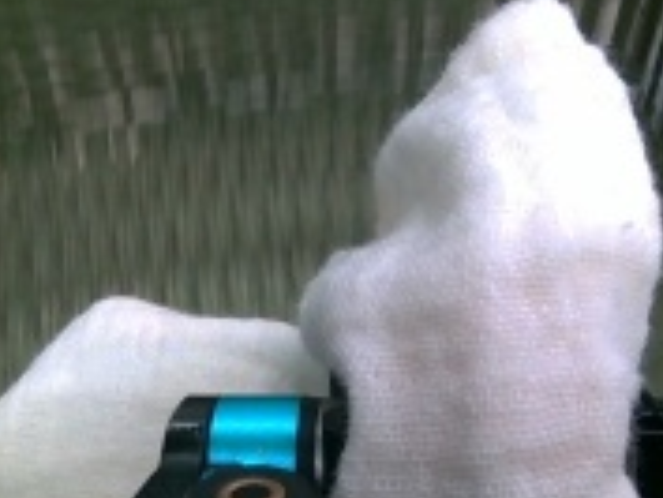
Q: Range to the crumpled white cloth seen at (496,443) in m?
A: About 0.073 metres
Q: Tell me how much more distant the spot at pixel (110,226) is than the spot at pixel (365,323). I need it in m.
A: About 0.198 metres
Q: What's the camera depth reading for the spot at pixel (204,241) in m?
A: About 0.273 metres
